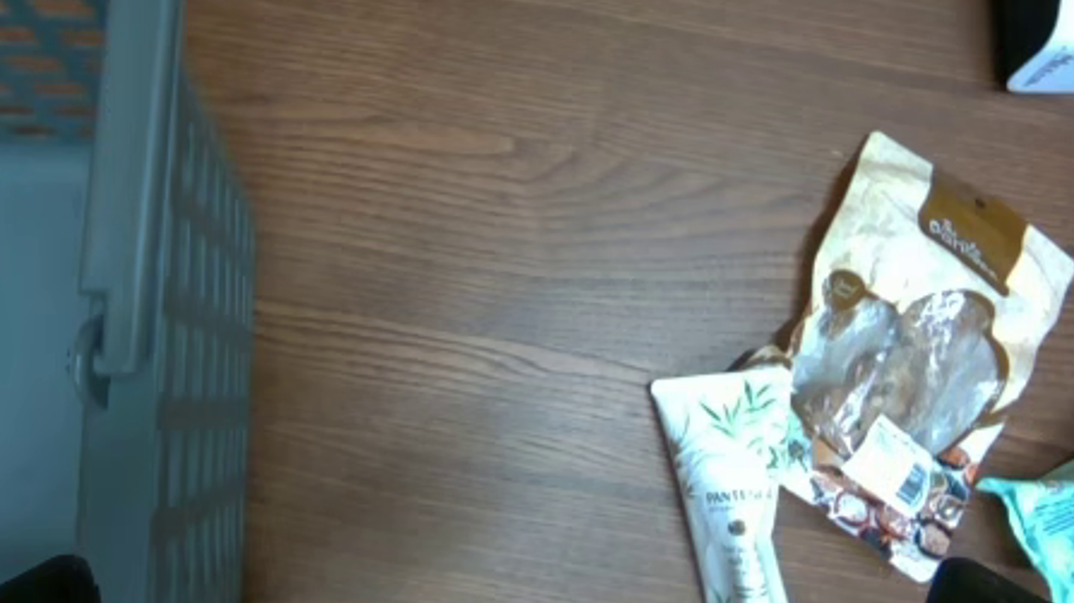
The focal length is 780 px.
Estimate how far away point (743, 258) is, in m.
0.474
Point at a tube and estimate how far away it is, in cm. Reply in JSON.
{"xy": [731, 428], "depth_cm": 43.3}
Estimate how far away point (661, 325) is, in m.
0.467
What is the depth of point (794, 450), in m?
0.436
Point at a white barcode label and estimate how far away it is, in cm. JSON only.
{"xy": [887, 467], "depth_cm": 43.5}
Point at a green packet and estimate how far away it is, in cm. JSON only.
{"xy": [1067, 508], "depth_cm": 44.8}
